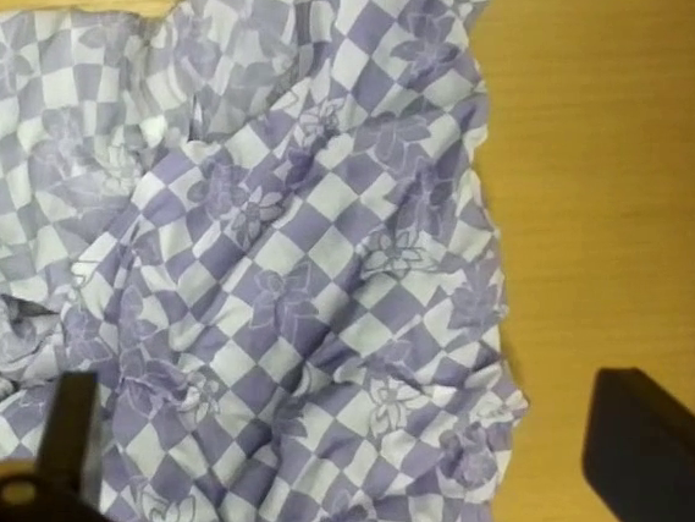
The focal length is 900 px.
Please report the distance between the lens and the surface at (59, 138). Roughly is fine. Reply in plain English. Answer: From the look of it, the surface at (59, 138) is 34 cm from the camera.
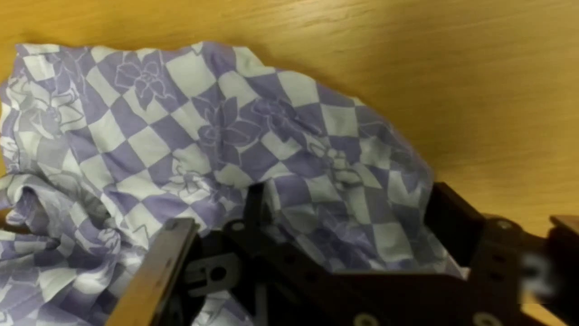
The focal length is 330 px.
Please report the distance between the lens and the surface at (197, 61). Roughly is fine. Reply in plain English. Answer: From the look of it, the surface at (197, 61) is 16 cm from the camera.
